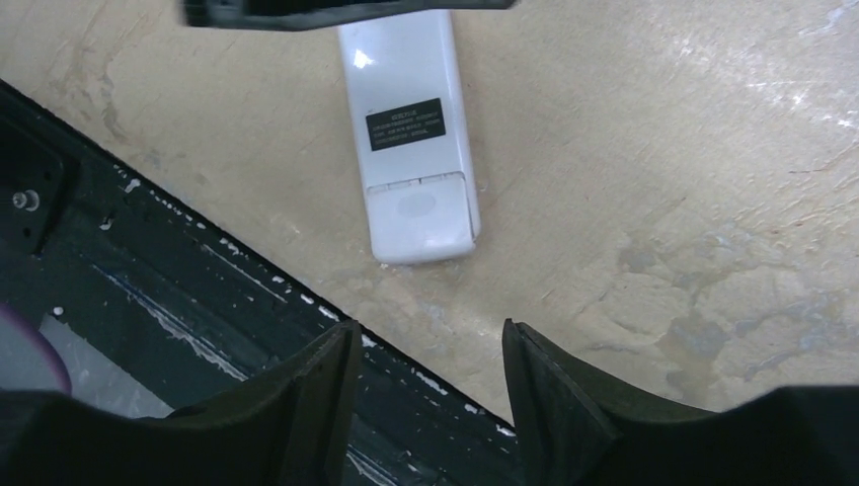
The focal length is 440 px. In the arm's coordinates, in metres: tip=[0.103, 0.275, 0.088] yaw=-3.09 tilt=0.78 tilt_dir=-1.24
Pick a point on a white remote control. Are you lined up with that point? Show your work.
White remote control: pixel (406, 108)
Spot straight below the gripper: (473, 291)
Offset right in the picture ≈ -0.029 m
Offset up in the picture ≈ 0.088 m
Picture right, in the arm's axes = (cos(yaw), sin(yaw)) = (cos(-3.09), sin(-3.09)) = (-0.999, -0.052)
Picture up, in the arm's axes = (-sin(yaw), cos(yaw)) = (0.052, -0.999)
Move = offset right * picture right + offset up * picture up = -0.029 * (-0.999, -0.052) + 0.088 * (0.052, -0.999) = (0.034, -0.086) m
Target = tip + move = (0.103, 0.275) + (0.034, -0.086) = (0.137, 0.189) m
Length of the move = sqrt(0.034^2 + (-0.086)^2) = 0.092 m
Lined up (within 0.02 m)? 0.092 >= 0.02, so no
